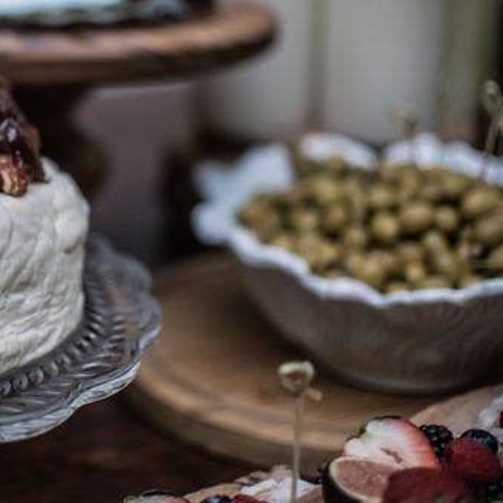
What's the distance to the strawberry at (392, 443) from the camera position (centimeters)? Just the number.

59

